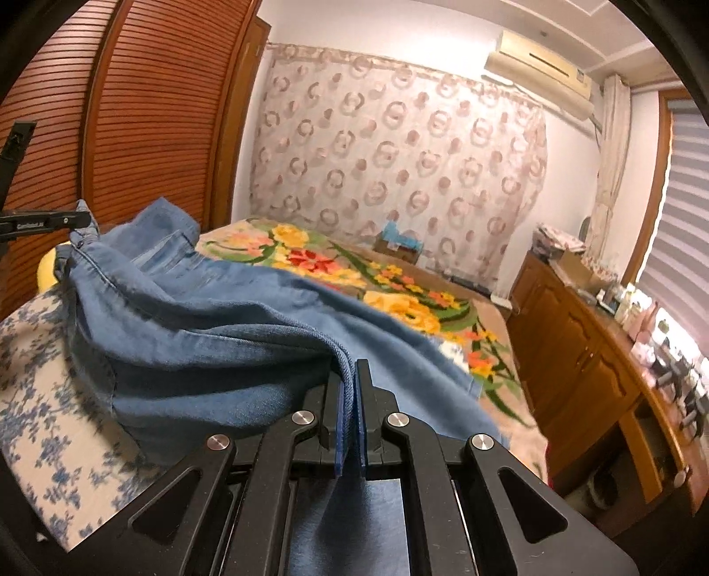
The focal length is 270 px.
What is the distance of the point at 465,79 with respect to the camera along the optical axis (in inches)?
53.76

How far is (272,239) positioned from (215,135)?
2.029 feet

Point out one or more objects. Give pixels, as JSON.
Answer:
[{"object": "blue-flowered white cover", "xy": [48, 390]}]

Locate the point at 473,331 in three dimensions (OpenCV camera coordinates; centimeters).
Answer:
(50.2, 15.0, 99.5)

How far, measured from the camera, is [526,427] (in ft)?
1.890

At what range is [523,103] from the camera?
1.299 metres

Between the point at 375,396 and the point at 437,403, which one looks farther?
the point at 437,403

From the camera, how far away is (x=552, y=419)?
95.8 cm

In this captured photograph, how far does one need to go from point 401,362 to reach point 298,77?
88.56 inches

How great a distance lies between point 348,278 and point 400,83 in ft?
5.051

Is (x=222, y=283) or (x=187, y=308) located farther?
(x=222, y=283)

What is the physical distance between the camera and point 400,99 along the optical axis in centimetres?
157.1

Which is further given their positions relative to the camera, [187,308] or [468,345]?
[468,345]

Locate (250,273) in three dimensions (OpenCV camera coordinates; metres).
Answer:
(-0.153, -0.032, 0.412)

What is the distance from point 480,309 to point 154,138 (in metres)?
1.600

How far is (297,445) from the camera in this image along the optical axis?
0.225 ft

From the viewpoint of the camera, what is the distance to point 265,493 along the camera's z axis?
0.047 m

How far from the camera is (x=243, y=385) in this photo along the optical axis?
0.389 feet
